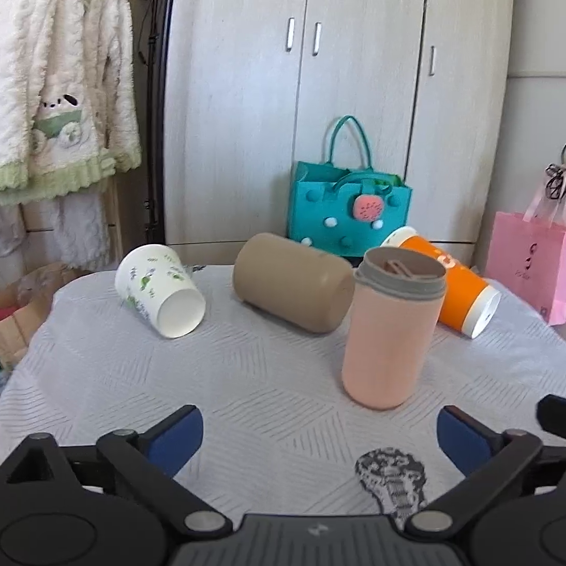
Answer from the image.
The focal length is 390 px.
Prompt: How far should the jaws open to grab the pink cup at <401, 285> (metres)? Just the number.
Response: 0.057

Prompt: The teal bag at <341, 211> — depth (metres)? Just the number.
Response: 0.893

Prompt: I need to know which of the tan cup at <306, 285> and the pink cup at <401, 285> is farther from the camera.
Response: tan cup

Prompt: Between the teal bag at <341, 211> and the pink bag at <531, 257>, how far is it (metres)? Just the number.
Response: 0.551

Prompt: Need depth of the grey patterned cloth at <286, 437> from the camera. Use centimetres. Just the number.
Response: 25.6

